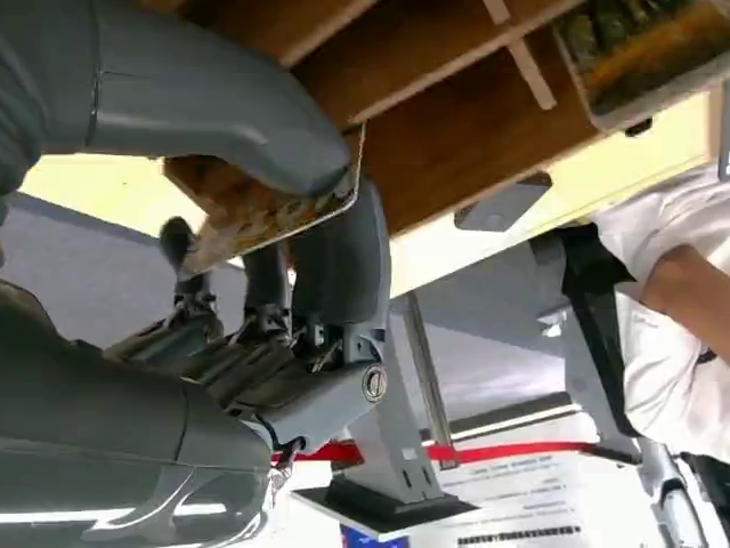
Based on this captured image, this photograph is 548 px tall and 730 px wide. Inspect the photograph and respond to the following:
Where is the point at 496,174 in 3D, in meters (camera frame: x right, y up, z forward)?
(0.039, 0.030, 0.149)

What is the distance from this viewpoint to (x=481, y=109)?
0.16 meters

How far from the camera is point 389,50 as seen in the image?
142mm

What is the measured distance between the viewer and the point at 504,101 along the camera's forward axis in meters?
0.15

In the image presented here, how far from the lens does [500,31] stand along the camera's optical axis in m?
0.12

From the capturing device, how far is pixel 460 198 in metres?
0.15

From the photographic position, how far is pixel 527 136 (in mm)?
146

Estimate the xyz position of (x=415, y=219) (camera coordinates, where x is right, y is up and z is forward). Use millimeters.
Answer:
(17, 18, 164)

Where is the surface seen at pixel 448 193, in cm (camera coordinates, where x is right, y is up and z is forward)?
(2.6, 2.6, 15.8)

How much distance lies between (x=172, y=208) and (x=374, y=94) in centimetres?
24.7

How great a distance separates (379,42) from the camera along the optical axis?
0.476ft

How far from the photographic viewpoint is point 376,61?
5.67 inches

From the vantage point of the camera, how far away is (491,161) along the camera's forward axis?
0.496 ft
